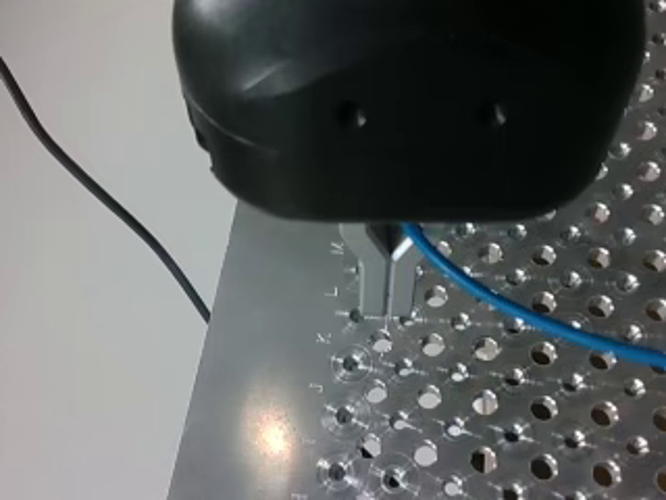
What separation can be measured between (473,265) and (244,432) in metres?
0.111

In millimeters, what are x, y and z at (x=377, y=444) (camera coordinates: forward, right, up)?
(230, 16, -71)

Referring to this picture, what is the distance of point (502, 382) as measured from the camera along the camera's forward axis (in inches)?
9.05

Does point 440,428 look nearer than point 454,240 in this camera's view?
Yes

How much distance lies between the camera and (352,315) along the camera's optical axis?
0.831ft

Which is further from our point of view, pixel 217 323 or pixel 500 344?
pixel 217 323

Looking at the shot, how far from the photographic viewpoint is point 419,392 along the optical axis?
23.5cm

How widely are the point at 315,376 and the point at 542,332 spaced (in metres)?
0.087

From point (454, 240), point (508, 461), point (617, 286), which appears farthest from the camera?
point (454, 240)

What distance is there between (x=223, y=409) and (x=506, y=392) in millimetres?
107

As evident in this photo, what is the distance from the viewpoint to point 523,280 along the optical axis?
24.7cm

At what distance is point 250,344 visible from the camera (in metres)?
0.254

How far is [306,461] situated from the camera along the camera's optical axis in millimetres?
230

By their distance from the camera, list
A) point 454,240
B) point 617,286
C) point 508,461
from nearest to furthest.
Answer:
point 508,461 → point 617,286 → point 454,240

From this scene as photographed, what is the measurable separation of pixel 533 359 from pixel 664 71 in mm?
142

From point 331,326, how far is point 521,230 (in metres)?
0.086

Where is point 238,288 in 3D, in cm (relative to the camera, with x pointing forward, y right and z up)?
(26.7, -4.0, -1.6)

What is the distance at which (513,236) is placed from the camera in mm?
256

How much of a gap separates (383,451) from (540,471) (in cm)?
5.4

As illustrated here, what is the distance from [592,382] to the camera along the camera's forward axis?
224mm

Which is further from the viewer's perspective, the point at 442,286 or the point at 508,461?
the point at 442,286

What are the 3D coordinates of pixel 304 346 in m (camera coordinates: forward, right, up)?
(0.250, -0.011, -0.038)

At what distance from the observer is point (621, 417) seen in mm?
217
